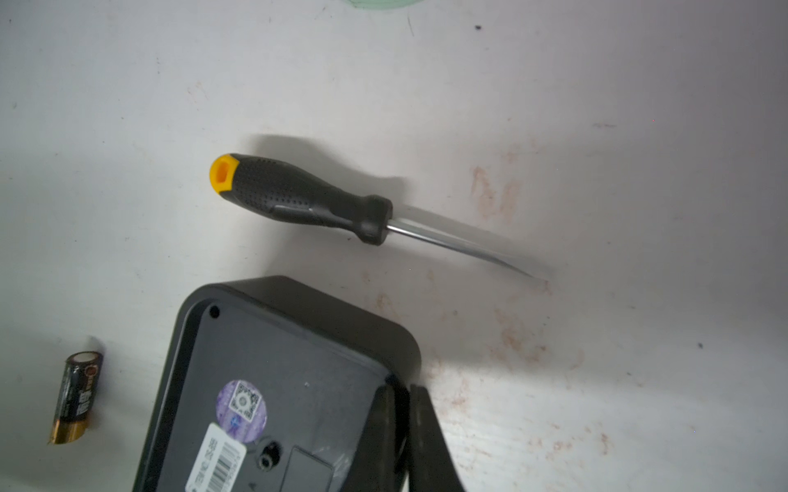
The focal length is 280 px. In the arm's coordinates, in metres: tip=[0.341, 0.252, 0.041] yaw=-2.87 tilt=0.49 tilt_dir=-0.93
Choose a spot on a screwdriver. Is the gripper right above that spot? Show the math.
Screwdriver: at (299, 196)
Spot straight below the gripper: (398, 401)
Gap right in the image ≈ -0.046 m
Gap up in the image ≈ 0.069 m
Image right, in the arm's axes = (cos(yaw), sin(yaw)) = (cos(-2.87), sin(-2.87)) = (-0.963, -0.268)
Image up, in the arm's axes = (-sin(yaw), cos(yaw)) = (0.268, -0.963)
Move = gap right × image right + gap up × image up = -0.046 × (-0.963, -0.268) + 0.069 × (0.268, -0.963) = (0.063, -0.054) m
New position = tip + move = (0.341, 0.252) + (0.063, -0.054) = (0.404, 0.198) m
Distance to move = √(0.063² + (-0.054)²) = 0.083 m
Lined up (within 0.02 m)? 0.083 ≥ 0.02, so no
